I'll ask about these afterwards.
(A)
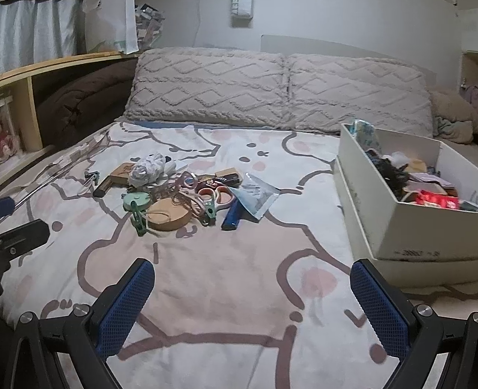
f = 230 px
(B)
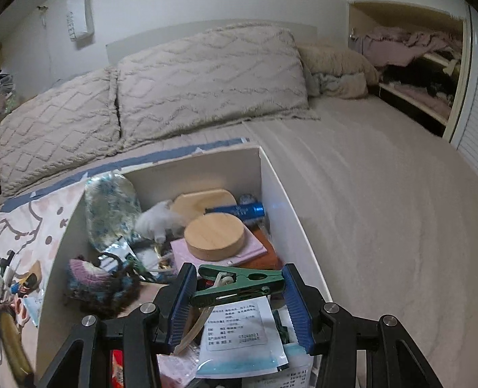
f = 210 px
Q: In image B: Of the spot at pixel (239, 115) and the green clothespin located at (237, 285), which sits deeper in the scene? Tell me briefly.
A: the spot at pixel (239, 115)
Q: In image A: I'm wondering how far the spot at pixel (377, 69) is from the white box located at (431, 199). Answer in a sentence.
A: I'd say 835mm.
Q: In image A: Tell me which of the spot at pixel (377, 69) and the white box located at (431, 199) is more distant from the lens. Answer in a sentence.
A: The farther one is the spot at pixel (377, 69).
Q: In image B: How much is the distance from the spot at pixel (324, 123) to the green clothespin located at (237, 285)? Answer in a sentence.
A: The distance is about 662mm.
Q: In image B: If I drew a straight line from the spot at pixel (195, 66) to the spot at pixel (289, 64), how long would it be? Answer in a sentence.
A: I'd say 321mm.
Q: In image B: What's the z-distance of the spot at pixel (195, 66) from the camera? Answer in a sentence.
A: It's 592mm away.
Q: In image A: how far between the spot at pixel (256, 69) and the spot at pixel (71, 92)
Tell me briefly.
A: About 697mm apart.
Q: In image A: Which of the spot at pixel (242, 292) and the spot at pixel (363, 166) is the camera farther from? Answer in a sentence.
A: It would be the spot at pixel (363, 166).
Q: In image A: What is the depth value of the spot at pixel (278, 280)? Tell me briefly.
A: Roughly 238mm from the viewpoint.
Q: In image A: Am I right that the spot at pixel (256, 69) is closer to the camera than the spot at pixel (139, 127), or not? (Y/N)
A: N
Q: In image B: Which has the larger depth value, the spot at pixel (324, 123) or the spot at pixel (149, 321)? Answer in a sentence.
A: I'd go with the spot at pixel (324, 123).
